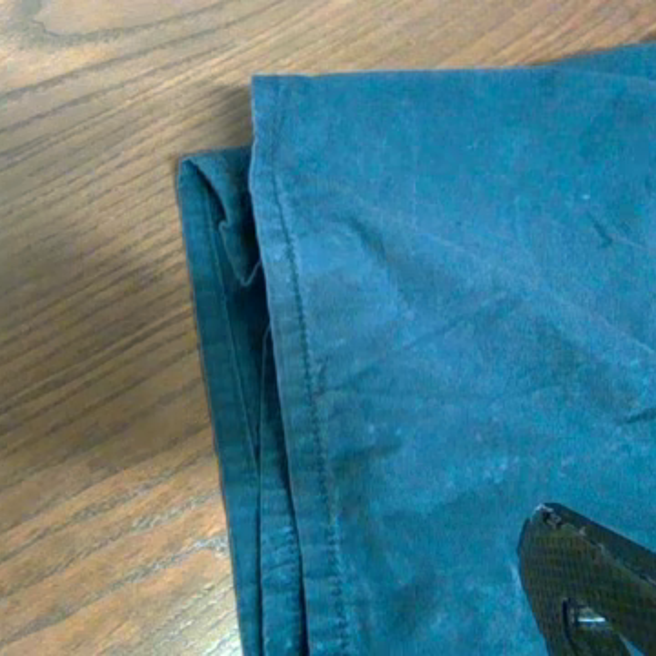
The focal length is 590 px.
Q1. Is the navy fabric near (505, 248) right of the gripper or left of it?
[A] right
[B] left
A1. A

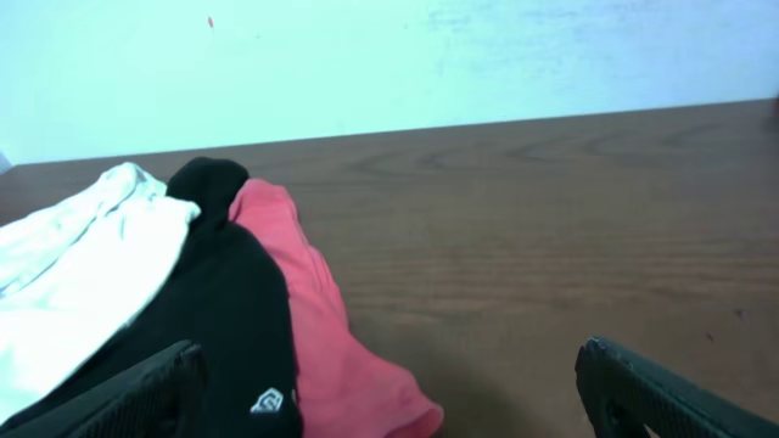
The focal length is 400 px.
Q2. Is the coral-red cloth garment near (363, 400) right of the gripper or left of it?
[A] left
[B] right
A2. A

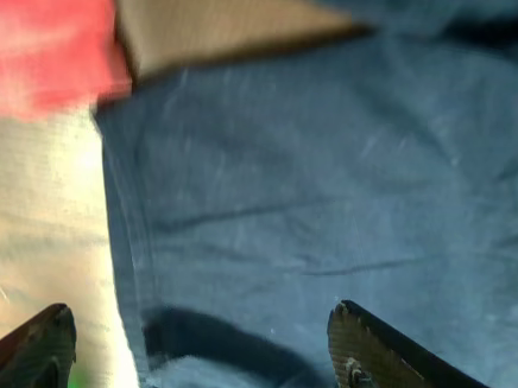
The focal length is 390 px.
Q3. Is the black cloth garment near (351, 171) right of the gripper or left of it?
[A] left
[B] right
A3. B

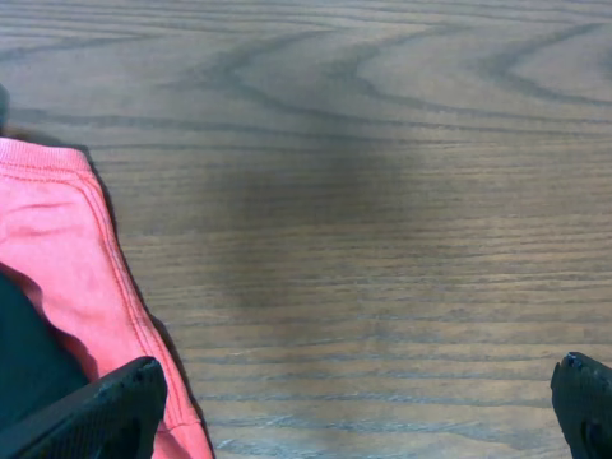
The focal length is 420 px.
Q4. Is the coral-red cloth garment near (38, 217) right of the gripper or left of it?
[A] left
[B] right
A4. A

